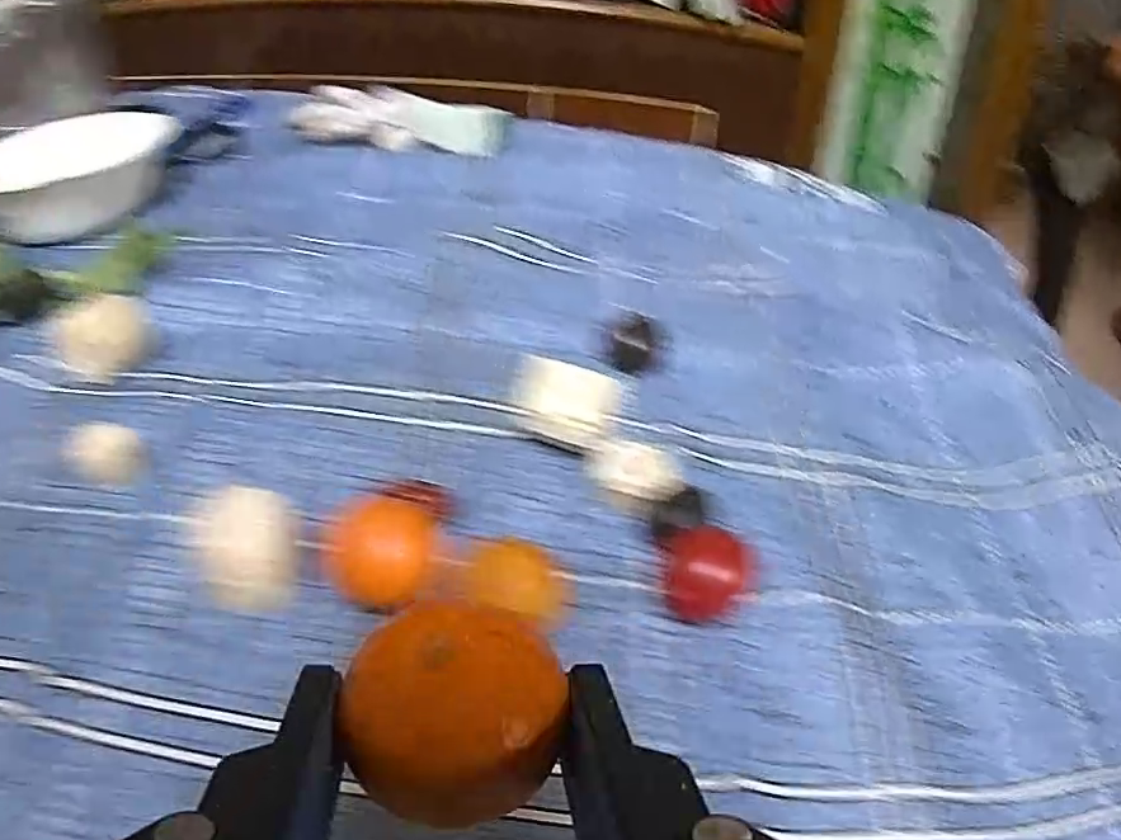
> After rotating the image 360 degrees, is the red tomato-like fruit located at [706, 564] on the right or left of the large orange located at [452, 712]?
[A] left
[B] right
B
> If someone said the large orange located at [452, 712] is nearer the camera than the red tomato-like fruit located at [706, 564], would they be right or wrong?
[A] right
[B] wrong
A
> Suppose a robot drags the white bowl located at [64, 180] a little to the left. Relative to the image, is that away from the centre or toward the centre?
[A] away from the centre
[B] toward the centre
A
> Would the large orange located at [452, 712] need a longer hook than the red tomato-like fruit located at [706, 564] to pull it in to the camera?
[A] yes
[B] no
B
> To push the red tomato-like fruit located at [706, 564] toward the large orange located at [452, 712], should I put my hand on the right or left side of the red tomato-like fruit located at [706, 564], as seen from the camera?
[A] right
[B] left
A
